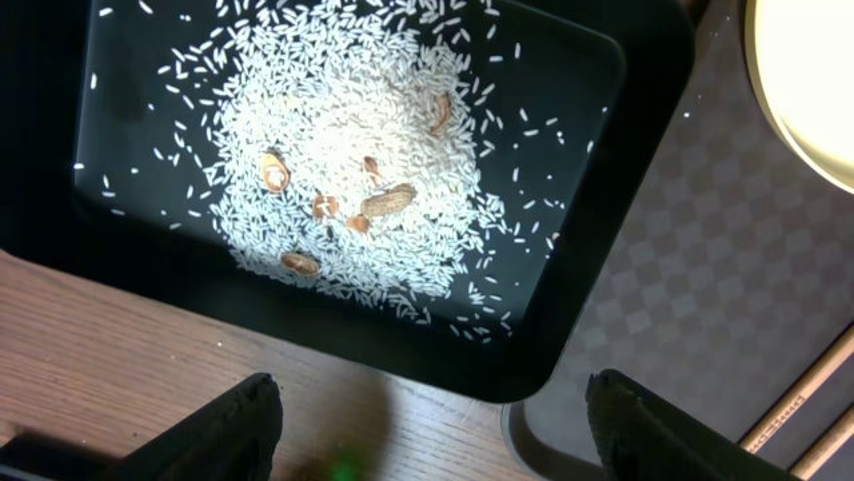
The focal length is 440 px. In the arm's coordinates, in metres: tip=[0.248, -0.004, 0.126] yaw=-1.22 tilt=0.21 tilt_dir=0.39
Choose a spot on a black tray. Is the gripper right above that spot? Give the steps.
Black tray: pixel (615, 62)
Where the gripper would land: (430, 244)
Error right in the picture ≈ 0.085 m
Error up in the picture ≈ 0.088 m
Picture right, in the arm's axes = (cos(yaw), sin(yaw)) = (cos(-1.22), sin(-1.22)) = (0.344, -0.939)
Picture up, in the arm's axes = (-sin(yaw), cos(yaw)) = (0.939, 0.344)
Move = error right × picture right + error up × picture up = 0.085 × (0.344, -0.939) + 0.088 × (0.939, 0.344) = (0.112, -0.050) m
Goal = tip + move = (0.248, -0.004) + (0.112, -0.050) = (0.360, -0.054) m
Length of the move = √(0.112² + (-0.050)²) = 0.123 m
Lined up (within 0.02 m)? 0.123 ≥ 0.02, so no
